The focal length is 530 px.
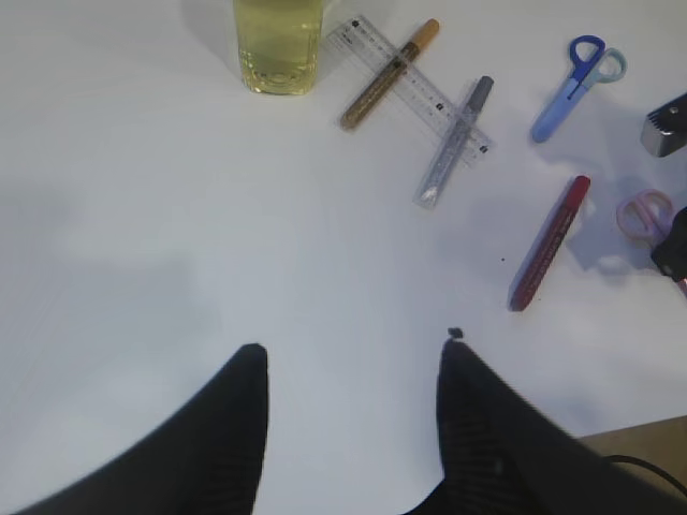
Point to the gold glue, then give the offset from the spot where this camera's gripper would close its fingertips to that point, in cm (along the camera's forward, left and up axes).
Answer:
[390, 75], offset (31.7, -3.6, 16.8)

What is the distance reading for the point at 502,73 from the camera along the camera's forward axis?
1.521ft

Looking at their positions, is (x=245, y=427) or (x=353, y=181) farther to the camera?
(x=353, y=181)

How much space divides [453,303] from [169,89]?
0.914ft

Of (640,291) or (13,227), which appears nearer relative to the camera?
(13,227)

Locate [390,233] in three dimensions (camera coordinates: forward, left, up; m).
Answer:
(0.411, -0.036, 0.005)

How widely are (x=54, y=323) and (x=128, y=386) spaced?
6.7 cm

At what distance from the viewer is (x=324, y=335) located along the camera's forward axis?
38.4cm

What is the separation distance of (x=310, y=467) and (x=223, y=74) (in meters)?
0.306

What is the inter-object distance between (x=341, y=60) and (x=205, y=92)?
116 mm

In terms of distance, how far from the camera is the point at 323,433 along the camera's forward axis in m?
0.366

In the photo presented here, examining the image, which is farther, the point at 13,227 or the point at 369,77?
the point at 369,77

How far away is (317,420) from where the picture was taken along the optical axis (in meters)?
0.368

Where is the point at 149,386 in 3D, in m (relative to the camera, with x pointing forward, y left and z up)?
(0.361, 0.132, -0.099)

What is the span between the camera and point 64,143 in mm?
399

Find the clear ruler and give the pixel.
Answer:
(413, 91)

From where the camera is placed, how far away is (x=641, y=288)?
427mm

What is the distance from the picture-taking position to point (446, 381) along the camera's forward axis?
0.109 m

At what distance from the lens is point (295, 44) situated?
371 mm
